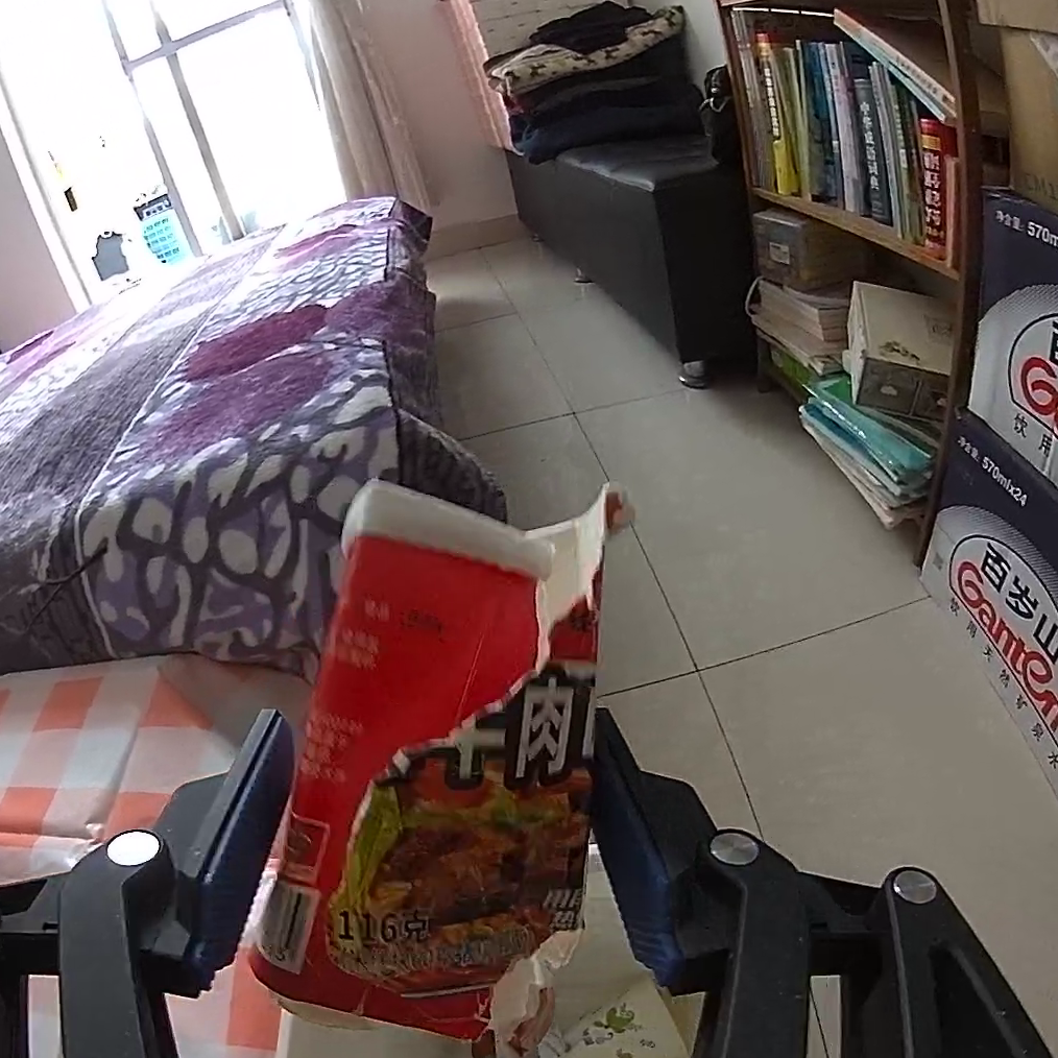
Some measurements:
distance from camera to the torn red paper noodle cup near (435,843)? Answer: About 0.087 meters.
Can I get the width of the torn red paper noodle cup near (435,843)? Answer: Roughly 0.046 meters.
